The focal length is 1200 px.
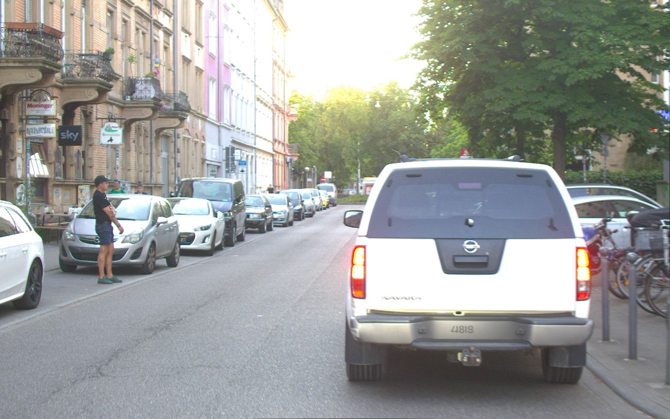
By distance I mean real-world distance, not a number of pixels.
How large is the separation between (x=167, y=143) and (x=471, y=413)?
41.4 m

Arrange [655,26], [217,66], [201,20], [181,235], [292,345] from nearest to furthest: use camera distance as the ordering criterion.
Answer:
1. [292,345]
2. [181,235]
3. [655,26]
4. [201,20]
5. [217,66]

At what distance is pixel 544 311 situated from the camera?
8403mm

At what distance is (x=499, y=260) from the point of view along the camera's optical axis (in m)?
8.36

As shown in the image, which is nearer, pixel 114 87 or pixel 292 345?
pixel 292 345

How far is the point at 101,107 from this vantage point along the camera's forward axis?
37091 millimetres

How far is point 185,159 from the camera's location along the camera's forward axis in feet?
170

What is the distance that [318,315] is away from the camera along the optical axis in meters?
14.5

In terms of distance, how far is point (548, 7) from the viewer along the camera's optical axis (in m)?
25.7

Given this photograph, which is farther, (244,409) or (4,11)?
(4,11)

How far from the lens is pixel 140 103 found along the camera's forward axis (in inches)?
1643

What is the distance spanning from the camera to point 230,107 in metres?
65.8

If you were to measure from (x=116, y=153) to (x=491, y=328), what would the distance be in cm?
3216

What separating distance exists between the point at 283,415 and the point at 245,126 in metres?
64.8

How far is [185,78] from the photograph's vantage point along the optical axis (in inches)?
2043

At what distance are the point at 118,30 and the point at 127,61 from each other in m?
1.52

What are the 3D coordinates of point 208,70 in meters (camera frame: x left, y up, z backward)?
(6.13, 6.61, -58.77)

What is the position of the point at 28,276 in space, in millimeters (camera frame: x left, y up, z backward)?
(3772, -871, -14845)

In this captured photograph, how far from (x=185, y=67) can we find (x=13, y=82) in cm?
2385

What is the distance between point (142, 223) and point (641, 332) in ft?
38.4

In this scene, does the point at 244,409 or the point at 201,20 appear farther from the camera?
the point at 201,20

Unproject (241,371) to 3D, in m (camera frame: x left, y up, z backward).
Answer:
(0.78, -1.40, -10.18)

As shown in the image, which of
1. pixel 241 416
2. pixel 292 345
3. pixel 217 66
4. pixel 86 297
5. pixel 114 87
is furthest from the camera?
pixel 217 66
